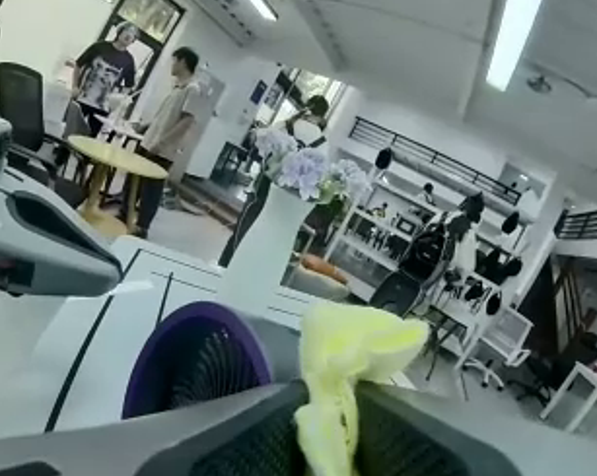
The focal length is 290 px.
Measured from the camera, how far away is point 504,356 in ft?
7.918

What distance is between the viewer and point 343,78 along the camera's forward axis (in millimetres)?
3897

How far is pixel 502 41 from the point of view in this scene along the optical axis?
142.5 centimetres

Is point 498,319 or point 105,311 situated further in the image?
point 498,319

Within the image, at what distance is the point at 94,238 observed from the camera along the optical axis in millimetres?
200

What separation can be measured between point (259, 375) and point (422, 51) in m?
3.448

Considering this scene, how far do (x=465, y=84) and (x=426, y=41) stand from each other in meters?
0.579

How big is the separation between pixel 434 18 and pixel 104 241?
2944mm

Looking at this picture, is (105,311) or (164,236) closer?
(105,311)

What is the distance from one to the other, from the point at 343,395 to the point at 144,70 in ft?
16.607

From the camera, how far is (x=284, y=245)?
45.5 centimetres

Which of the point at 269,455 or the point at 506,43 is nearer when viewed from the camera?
the point at 269,455

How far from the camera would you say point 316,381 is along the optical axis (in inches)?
3.79

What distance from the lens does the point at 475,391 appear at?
91.85 inches

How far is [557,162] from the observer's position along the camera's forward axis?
105.59 inches

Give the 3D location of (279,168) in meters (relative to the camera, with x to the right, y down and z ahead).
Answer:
(-0.029, -0.102, 0.424)

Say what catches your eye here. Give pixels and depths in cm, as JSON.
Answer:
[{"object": "cloth", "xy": [341, 391], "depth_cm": 9.3}]

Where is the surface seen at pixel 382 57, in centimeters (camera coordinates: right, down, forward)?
(98.0, -223.0, 316.8)
